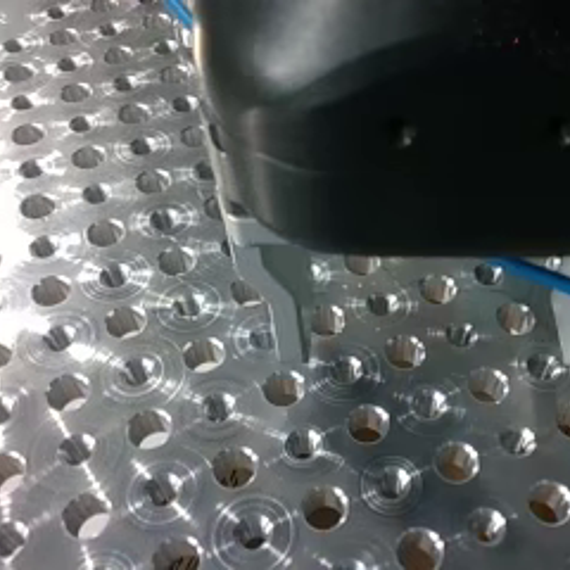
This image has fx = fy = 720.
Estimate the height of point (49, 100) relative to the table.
0.0cm.
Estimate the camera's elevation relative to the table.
13.8cm.
